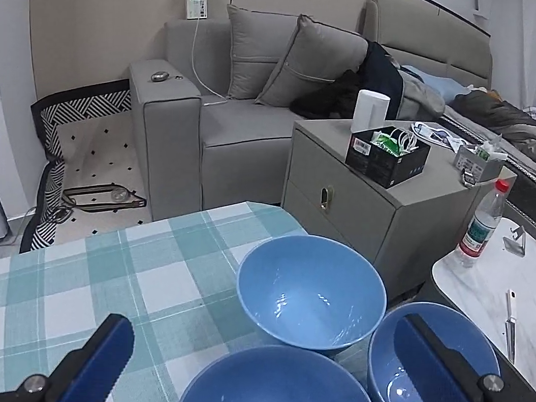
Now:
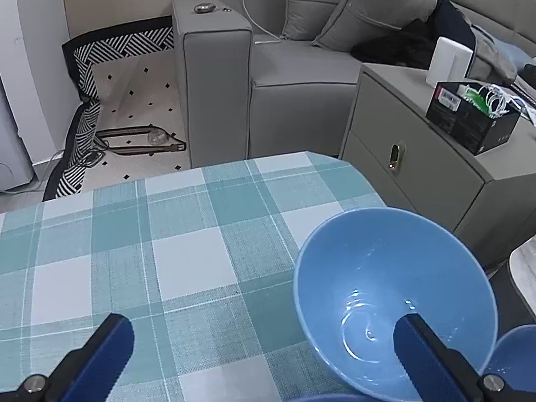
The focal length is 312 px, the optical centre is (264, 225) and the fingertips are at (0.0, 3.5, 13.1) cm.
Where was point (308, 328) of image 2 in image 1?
[256, 319]
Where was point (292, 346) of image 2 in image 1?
[244, 336]
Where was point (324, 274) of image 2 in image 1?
[260, 284]
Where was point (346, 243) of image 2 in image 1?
[272, 261]
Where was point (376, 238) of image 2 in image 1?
[294, 257]
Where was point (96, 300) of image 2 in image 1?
[98, 316]
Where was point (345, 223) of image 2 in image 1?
[271, 248]
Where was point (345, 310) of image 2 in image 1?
[277, 308]
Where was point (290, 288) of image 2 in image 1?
[237, 296]
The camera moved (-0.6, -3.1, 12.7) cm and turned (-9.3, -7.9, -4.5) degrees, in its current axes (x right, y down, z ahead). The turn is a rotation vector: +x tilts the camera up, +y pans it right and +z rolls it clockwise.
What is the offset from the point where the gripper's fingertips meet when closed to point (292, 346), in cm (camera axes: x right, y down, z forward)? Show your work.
Same point in image 1: (244, 336)
Lens distortion: small
Corrected for the turn = (244, 336) rotated by (9.3, 7.9, 4.5) degrees = (281, 281)
Shift in y = 281 - 346 = -65 px
Pixels from centre = 281 - 225 = 56 px
Depth = (focal length × move down - pixels from centre × move ahead) / shift = (312 × (-3.1) - 56 × 12.7) / (-65) = (-967.2 - 711.2) / (-65) = -1678.4 / (-65) = 25.8 cm
Right of the camera ≈ 2.5 cm
Down from the camera ≈ 10.6 cm
From the fingertips = (right, down, depth) - fingertips = (2.5, 10.6, 25.8) - (0.0, 3.5, 13.1) = (2.5, 7.1, 12.7) cm
Is that point where the fingertips would close? no
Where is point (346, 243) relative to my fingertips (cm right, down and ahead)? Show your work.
Same point in image 1: (272, 261)
Lens distortion: small
Corrected for the turn = (272, 261) rotated by (9.3, 7.9, 4.5) degrees = (314, 213)
Shift in x = 314 - 346 = -32 px
Pixels from centre = 314 - 264 = 50 px
Depth = (focal length × move right - pixels from centre × move ahead) / shift = (312 × (-0.6) - 50 × 12.7) / (-32) = (-187.2 - 635) / (-32) = -822.2 / (-32) = 25.7 cm
Right of the camera = (x - centre x) × depth / focal length = (346 - 264) × 25.7 / 312 = 6.8 cm
Down from the camera = (y - centre y) × depth / focal length = (243 - 225) × 25.7 / 312 = 1.5 cm
From the fingertips = (right, down, depth) - fingertips = (6.8, 1.5, 25.7) - (0.0, 3.5, 13.1) = (6.8, -2.0, 12.6) cm
Is that point where the fingertips would close? no
